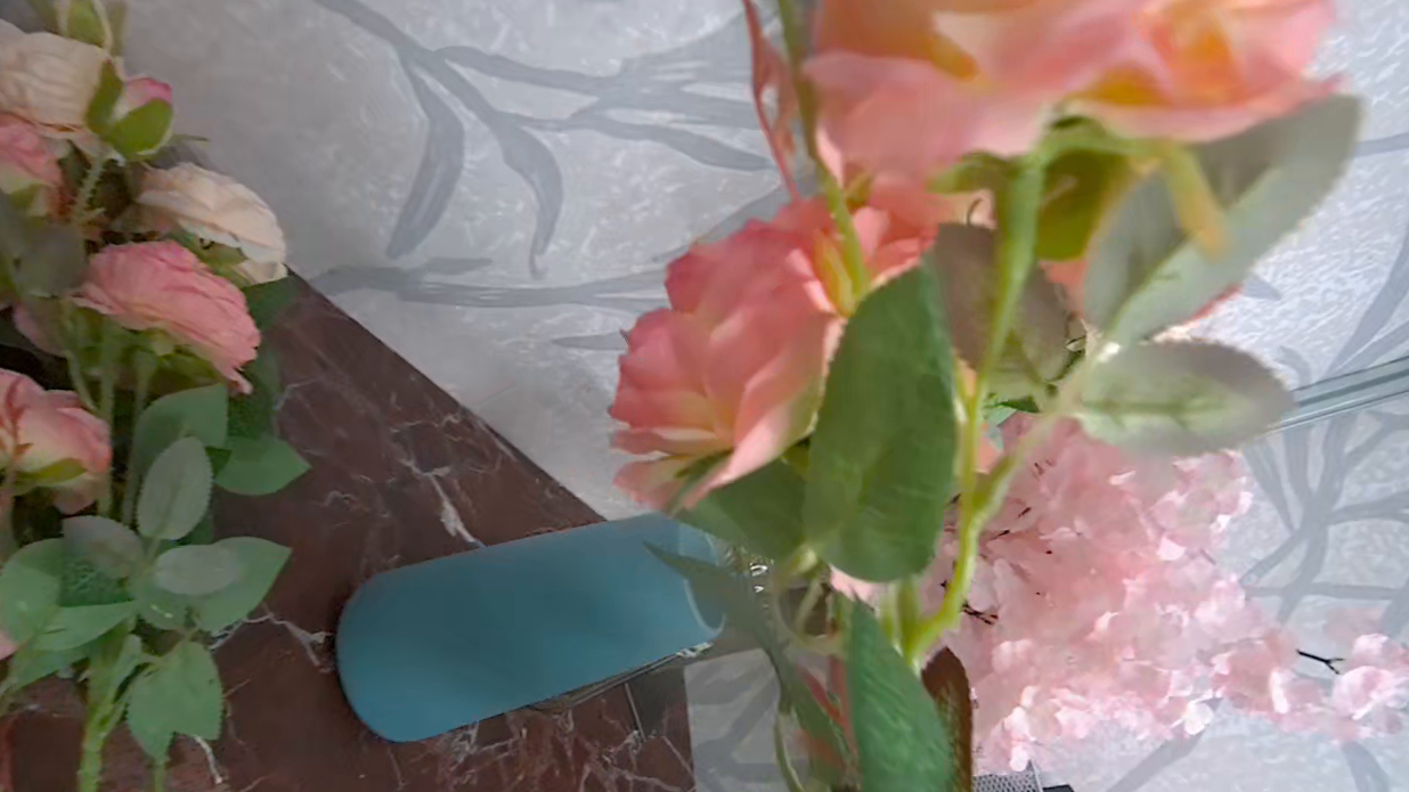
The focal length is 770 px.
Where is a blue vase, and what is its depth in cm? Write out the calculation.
Position in the image: (505, 633)
Edges: (509, 543), (555, 698)
Apparent size = sqrt((555 - 509)^2 + (698 - 543)^2) = 162 px
Real size: about 8.7 cm
Distance from the camera = focal length * real size / apparent size = 770 * 8.7 / 162 = 41.4 cm
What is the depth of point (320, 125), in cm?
44.2
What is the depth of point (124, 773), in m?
0.324
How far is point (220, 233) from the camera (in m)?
0.375
